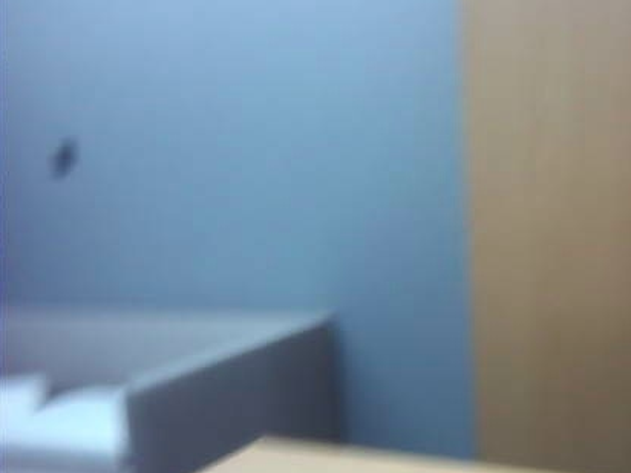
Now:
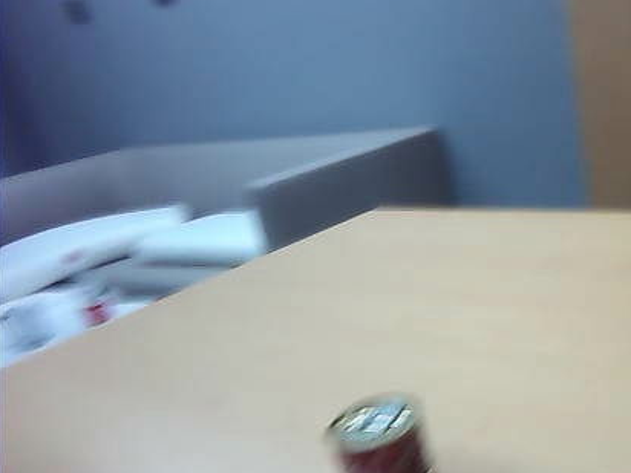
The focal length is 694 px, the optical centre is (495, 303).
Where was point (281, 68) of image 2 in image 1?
[171, 255]
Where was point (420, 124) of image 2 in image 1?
[311, 320]
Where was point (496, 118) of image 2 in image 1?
[389, 320]
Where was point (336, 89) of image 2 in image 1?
[227, 280]
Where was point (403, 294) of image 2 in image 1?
out of view
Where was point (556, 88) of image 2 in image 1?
[447, 297]
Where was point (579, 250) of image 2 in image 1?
out of view
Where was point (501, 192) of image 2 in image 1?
[390, 389]
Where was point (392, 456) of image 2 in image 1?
out of view
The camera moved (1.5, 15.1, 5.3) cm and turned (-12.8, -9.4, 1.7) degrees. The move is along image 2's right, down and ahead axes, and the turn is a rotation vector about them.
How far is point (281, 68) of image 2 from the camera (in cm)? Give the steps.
In image 1: (171, 255)
Lens distortion: small
With the camera's turn undone = (171, 255) rotated by (12.8, 9.4, -1.7) degrees = (288, 110)
Disparity in y = 110 - 68 = 42 px
Pixels from centre = 110 - 303 = -193 px
Depth = (focal length · move down - pixels from centre · move ahead) / disparity = (694 · 15.1 - (-193) · 5.3) / 42 = (10479.4 - (-1022.9)) / 42 = 11502.3 / 42 = 273.9 cm
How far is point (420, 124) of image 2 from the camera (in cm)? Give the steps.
In image 1: (311, 320)
Lens distortion: small
With the camera's turn undone = (311, 320) rotated by (12.8, 9.4, -1.7) degrees = (425, 168)
Disparity in y = 168 - 124 = 44 px
Pixels from centre = 168 - 303 = -135 px
Depth = (focal length · move down - pixels from centre · move ahead) / disparity = (694 · 15.1 - (-135) · 5.3) / 44 = (10479.4 - (-715.5)) / 44 = 11194.9 / 44 = 254.4 cm
